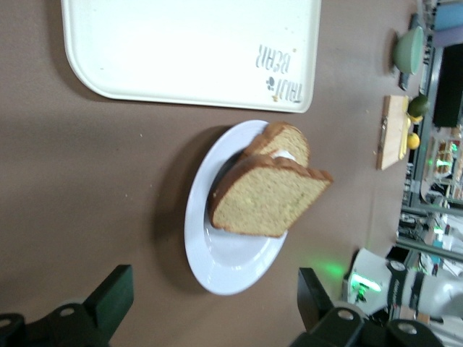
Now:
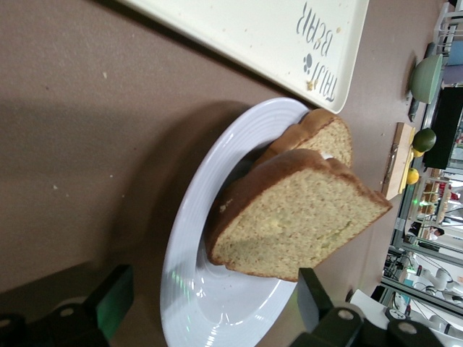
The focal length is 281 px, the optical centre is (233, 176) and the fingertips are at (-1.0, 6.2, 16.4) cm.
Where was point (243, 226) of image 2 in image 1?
[228, 204]
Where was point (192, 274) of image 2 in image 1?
[203, 237]
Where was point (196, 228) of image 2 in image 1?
[200, 208]
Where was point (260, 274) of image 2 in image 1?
[248, 233]
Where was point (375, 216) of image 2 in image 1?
[322, 188]
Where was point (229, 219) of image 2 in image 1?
[218, 201]
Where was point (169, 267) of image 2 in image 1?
[188, 233]
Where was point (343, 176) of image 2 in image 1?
[283, 167]
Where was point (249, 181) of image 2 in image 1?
[227, 177]
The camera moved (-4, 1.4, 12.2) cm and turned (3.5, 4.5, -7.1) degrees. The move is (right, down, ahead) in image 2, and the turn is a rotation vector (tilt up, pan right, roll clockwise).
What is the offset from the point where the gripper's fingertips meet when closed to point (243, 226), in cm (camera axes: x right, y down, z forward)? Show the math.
In image 1: (228, 204)
Lens distortion: small
Without the rotation = (228, 204) rotated by (-3.5, -4.5, 7.1) degrees = (201, 219)
Shift in x = 201 - 243 = -42 px
Pixels from centre = 201 - 233 = -32 px
Depth = (focal length * move right - pixels from centre * move ahead) / shift = (281 * (-4) - (-32) * 12.2) / (-42) = (-1124 - (-390.4)) / (-42) = -733.6 / (-42) = 17.5 cm
Right of the camera = (x - centre x) * depth / focal length = (243 - 233) * 17.5 / 281 = 0.6 cm
Down from the camera = (y - centre y) * depth / focal length = (226 - 176) * 17.5 / 281 = 3.1 cm
From the fingertips = (right, down, depth) - fingertips = (0.6, 3.1, 17.5) - (-1.0, 6.2, 16.4) = (1.6, -3.1, 1.1) cm
Between the fingers? no
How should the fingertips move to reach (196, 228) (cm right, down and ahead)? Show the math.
In image 1: (200, 208)
Lens distortion: small
Without the rotation = (200, 208) rotated by (-3.5, -4.5, 7.1) degrees = (172, 220)
Shift in x = 172 - 196 = -24 px
Pixels from centre = 172 - 233 = -61 px
Depth = (focal length * move right - pixels from centre * move ahead) / shift = (281 * (-4) - (-61) * 12.2) / (-24) = (-1124 - (-744.2)) / (-24) = -379.8 / (-24) = 15.8 cm
Right of the camera = (x - centre x) * depth / focal length = (196 - 233) * 15.8 / 281 = -2.1 cm
Down from the camera = (y - centre y) * depth / focal length = (228 - 176) * 15.8 / 281 = 2.9 cm
From the fingertips = (right, down, depth) - fingertips = (-2.1, 2.9, 15.8) - (-1.0, 6.2, 16.4) = (-1.1, -3.3, -0.6) cm
Between the fingers? no
